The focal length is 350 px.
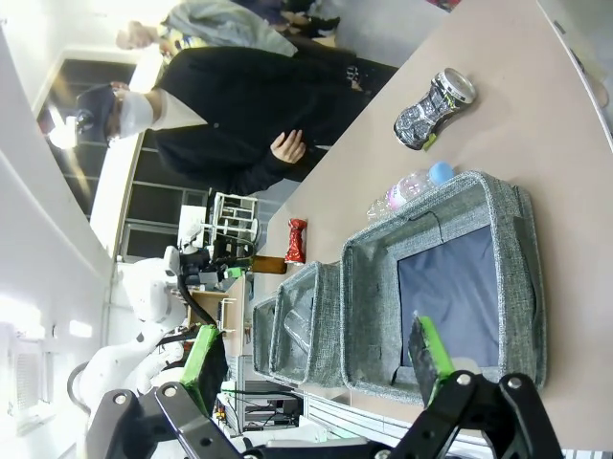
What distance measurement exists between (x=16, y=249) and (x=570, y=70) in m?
3.17

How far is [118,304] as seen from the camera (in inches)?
189.00

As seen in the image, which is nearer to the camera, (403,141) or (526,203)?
(526,203)

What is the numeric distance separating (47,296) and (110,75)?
3.23 meters

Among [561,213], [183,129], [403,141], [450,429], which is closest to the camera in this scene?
[450,429]

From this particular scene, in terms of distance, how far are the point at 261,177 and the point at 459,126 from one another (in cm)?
70.8

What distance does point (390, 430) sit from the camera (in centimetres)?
68.5

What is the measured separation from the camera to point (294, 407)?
2.52 meters

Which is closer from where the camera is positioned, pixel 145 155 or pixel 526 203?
pixel 526 203

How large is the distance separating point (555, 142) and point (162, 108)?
926 mm

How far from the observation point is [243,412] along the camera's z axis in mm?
2216

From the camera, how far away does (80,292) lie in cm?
358.0

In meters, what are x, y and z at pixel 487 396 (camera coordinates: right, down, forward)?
(0.056, 0.049, 0.090)

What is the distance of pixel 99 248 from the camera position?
4.32 meters

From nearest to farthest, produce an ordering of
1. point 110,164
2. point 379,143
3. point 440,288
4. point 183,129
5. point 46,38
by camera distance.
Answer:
point 440,288 < point 379,143 < point 183,129 < point 46,38 < point 110,164

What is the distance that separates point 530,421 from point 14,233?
10.053 ft

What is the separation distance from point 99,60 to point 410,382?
544.6 cm

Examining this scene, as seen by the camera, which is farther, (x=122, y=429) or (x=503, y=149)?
(x=503, y=149)

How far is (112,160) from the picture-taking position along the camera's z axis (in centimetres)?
509.3

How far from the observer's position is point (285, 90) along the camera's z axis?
969mm

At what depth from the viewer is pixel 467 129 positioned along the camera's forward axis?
1.340 ft

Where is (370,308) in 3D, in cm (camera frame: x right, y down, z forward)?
(9.7, 11.0, 52.4)

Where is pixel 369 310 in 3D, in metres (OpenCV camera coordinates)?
(0.095, 0.113, 0.522)
